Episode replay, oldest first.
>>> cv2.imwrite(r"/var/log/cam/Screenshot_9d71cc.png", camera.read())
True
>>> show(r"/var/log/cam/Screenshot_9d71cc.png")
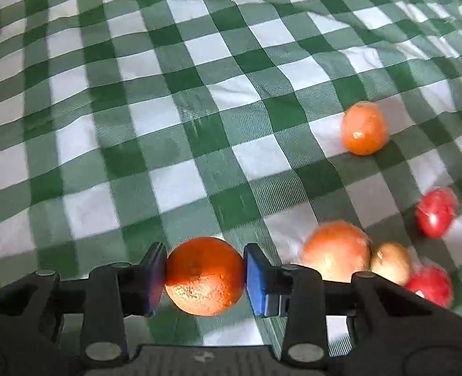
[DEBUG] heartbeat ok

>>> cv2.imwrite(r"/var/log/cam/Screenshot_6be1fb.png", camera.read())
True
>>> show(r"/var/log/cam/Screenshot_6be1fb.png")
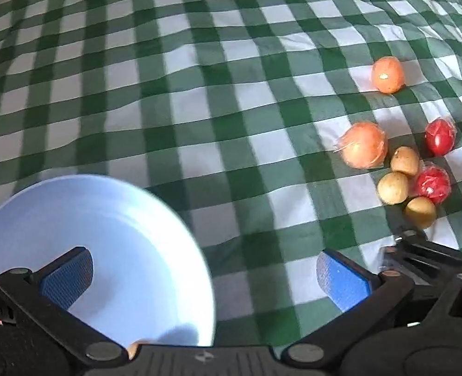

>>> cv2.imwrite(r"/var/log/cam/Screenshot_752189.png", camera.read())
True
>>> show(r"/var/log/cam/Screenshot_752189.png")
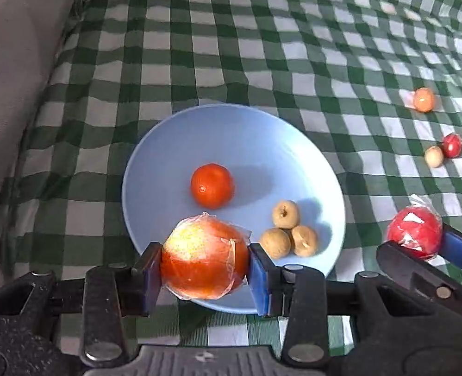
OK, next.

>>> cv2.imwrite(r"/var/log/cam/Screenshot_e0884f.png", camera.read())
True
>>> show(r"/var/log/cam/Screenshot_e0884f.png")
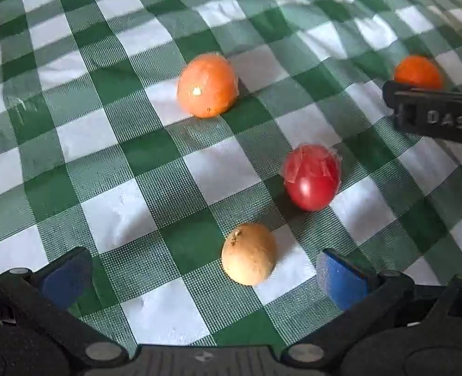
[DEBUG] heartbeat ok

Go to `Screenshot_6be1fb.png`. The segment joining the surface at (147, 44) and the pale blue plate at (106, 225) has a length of 20.4 centimeters.
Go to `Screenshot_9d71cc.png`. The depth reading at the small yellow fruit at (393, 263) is 18.7 centimeters.
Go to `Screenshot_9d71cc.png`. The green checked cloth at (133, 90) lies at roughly 25.0 centimeters from the camera.
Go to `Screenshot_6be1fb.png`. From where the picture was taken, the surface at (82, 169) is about 27.1 centimeters away.
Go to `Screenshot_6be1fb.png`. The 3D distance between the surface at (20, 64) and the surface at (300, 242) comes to 35.6 centimeters.
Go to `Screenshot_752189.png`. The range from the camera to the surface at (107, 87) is 34.0 centimeters.
